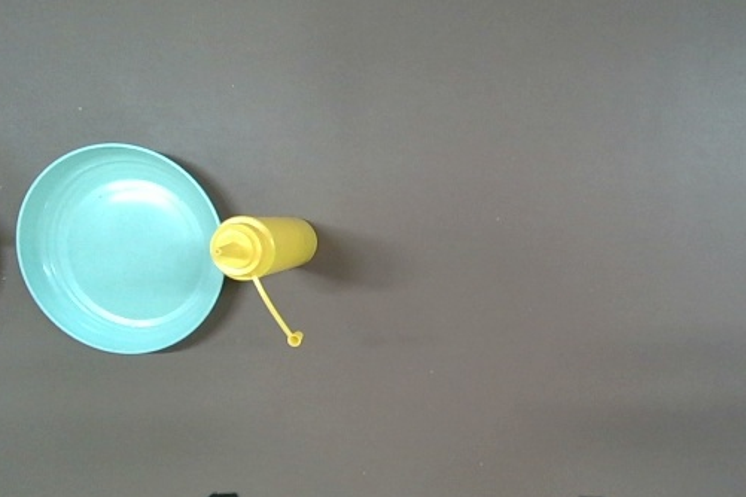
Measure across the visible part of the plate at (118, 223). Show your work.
Real span: about 19.7 cm
Edges: (110, 145), (126, 352)
Span in the image = sqrt((126 - 110)^2 + (352 - 145)^2) = 208 px
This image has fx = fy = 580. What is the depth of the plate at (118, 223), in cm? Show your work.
Distance = focal length * real span / span in the image = 580 * 19.7 / 208 = 54.9 cm
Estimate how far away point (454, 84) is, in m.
0.536
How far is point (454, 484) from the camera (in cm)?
59.5
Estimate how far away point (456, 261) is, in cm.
56.0
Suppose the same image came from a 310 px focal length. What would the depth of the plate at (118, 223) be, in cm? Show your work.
Distance = focal length * real span / span in the image = 310 * 19.7 / 208 = 29.4 cm
